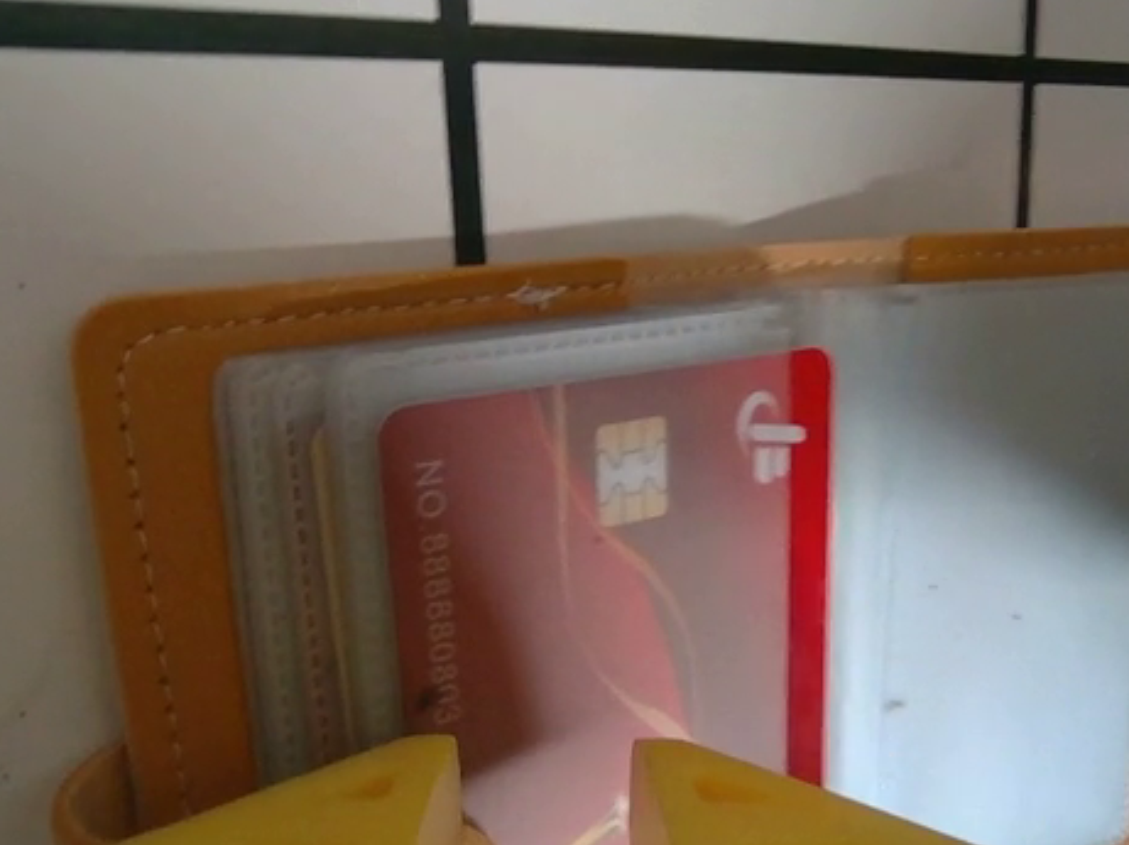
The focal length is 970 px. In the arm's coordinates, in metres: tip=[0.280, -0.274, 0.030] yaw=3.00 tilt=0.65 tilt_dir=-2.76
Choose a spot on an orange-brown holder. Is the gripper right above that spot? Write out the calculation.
Orange-brown holder: pixel (157, 547)
Where the gripper would land: (509, 754)
Error right in the picture ≈ -0.031 m
Error up in the picture ≈ 0.025 m
Picture right, in the arm's axes = (cos(yaw), sin(yaw)) = (cos(3.00), sin(3.00)) = (-0.990, 0.141)
Picture up, in the arm's axes = (-sin(yaw), cos(yaw)) = (-0.141, -0.990)
Move = error right × picture right + error up × picture up = -0.031 × (-0.990, 0.141) + 0.025 × (-0.141, -0.990) = (0.027, -0.029) m
Target = tip + move = (0.280, -0.274) + (0.027, -0.029) = (0.307, -0.303) m
Length of the move = √(0.027² + (-0.029)²) = 0.040 m
Lined up (within 0.02 m)? 0.040 ≥ 0.02, so no
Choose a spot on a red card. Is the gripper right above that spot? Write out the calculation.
Red card: pixel (586, 547)
Where the gripper would land: (509, 754)
Error right in the picture ≈ 0.009 m
Error up in the picture ≈ 0.021 m
Picture right, in the arm's axes = (cos(yaw), sin(yaw)) = (cos(3.00), sin(3.00)) = (-0.990, 0.141)
Picture up, in the arm's axes = (-sin(yaw), cos(yaw)) = (-0.141, -0.990)
Move = error right × picture right + error up × picture up = 0.009 × (-0.990, 0.141) + 0.021 × (-0.141, -0.990) = (-0.012, -0.020) m
Target = tip + move = (0.280, -0.274) + (-0.012, -0.020) = (0.268, -0.294) m
Length of the move = √((-0.012)² + (-0.020)²) = 0.023 m
Lined up (within 0.02 m)? 0.023 ≥ 0.02, so no
